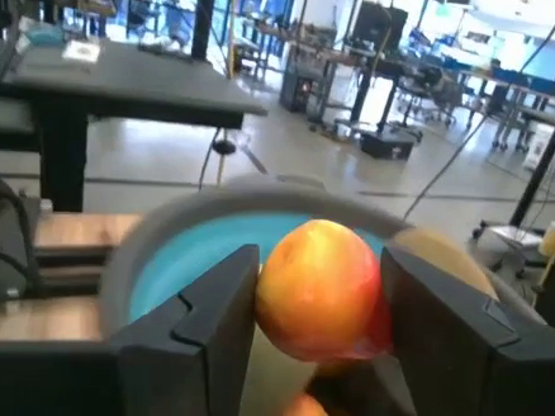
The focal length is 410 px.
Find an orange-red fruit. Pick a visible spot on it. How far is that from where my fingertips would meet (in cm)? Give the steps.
Where the fingertips would meet: pixel (329, 260), depth ≈ 10.9 cm
Orange-red fruit: pixel (322, 310), depth ≈ 8.1 cm
Ahead = object depth - fingertip depth = 8.1 - 10.9 = -2.8 cm
Right of the fingertips ≈ -0.4 cm
Down from the fingertips ≈ 0.5 cm
Total distance = √(ahead² + right² + down²) = √((-2.8)² + (-0.4)² + 0.5²) = 2.9 cm
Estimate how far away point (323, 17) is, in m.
5.047
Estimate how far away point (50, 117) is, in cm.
69.9
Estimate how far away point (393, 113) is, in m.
5.120
